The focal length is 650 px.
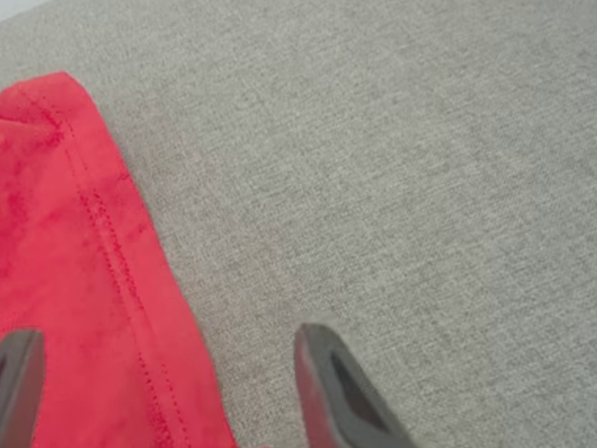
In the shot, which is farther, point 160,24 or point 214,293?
point 160,24

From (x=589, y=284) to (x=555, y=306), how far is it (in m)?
0.011

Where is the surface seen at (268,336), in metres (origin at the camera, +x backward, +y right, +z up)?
(-0.173, -0.008, -0.030)

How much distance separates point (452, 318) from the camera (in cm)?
17.2

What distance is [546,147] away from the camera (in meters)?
0.209

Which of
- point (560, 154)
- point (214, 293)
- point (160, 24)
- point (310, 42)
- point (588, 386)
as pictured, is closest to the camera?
point (588, 386)

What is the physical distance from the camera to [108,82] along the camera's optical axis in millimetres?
276

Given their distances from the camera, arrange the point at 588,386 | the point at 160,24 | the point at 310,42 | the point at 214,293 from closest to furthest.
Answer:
the point at 588,386 < the point at 214,293 < the point at 310,42 < the point at 160,24

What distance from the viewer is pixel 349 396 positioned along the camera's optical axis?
0.095 meters

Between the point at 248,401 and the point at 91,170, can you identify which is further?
the point at 91,170

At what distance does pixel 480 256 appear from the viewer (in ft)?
0.603

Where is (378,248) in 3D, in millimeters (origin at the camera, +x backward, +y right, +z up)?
(-189, 22, -7)

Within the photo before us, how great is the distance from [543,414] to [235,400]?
72mm

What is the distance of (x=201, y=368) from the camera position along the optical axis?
0.162m

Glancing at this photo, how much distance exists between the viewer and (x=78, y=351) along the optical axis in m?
0.168

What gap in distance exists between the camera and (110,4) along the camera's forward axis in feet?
1.108

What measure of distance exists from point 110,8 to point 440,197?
21.5 centimetres

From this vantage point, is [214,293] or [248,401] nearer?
[248,401]

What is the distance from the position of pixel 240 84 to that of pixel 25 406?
18.5 centimetres

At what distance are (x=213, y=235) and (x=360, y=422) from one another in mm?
120

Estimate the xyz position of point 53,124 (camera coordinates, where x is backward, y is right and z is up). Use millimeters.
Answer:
(-227, -87, 36)

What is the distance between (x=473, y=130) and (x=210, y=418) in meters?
0.124

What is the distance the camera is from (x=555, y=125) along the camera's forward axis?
0.216 m
